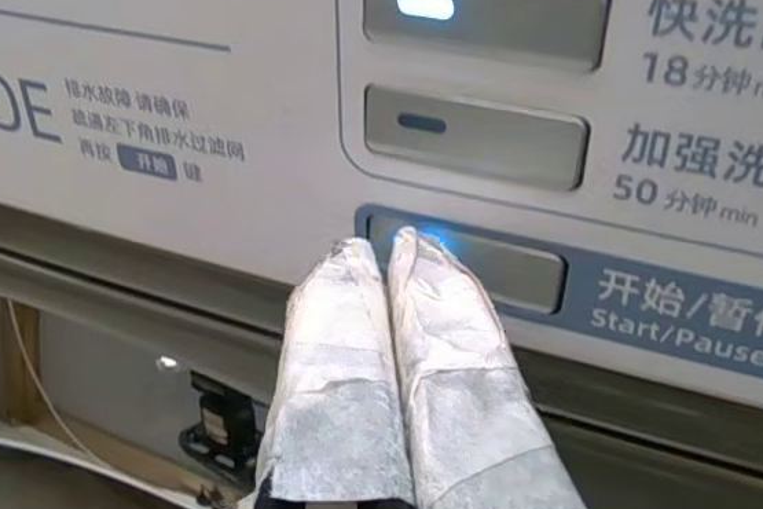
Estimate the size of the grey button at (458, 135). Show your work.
Physical size ≈ 3.1 cm
Edges: (365, 120), (582, 156)
Size in the image = √((582 − 365)² + (156 − 120)²) = 220 px
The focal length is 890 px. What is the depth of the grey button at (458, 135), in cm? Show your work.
Depth = focal length × physical size ÷ size in the image = 890 × 3.1 ÷ 220 = 12.5 cm
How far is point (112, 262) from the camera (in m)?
0.171
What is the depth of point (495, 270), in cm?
13.4
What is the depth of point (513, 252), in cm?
13.1
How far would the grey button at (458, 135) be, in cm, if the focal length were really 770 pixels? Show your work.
Depth = focal length × physical size ÷ size in the image = 770 × 3.1 ÷ 220 = 10.8 cm
